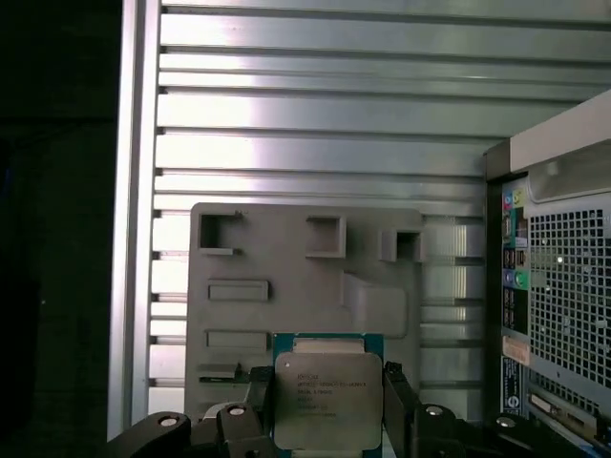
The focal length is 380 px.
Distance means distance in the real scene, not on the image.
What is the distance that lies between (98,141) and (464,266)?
1.180 meters

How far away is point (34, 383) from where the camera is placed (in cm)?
114.6

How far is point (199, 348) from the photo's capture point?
0.350 meters

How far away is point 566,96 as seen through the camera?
373 millimetres

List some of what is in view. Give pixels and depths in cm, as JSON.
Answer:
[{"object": "grey fixture", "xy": [286, 259], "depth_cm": 35.6}, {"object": "cpu", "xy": [327, 399], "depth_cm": 14.9}]

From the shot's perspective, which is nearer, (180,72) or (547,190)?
(547,190)

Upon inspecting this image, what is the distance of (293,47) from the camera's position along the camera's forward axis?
1.207 ft

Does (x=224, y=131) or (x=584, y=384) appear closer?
(x=584, y=384)

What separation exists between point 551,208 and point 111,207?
46.73 inches

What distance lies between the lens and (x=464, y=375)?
1.188 ft

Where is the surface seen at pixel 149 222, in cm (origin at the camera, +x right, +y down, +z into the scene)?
(-14.7, -1.0, 36.0)

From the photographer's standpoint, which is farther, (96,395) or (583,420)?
(96,395)

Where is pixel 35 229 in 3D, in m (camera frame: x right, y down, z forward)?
(-0.830, -0.011, 1.162)

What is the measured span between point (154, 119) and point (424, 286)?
0.306m

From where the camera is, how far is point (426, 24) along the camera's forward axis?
14.65 inches

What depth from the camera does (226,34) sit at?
367 millimetres

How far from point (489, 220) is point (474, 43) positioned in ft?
0.586

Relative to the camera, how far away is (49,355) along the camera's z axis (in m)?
1.150
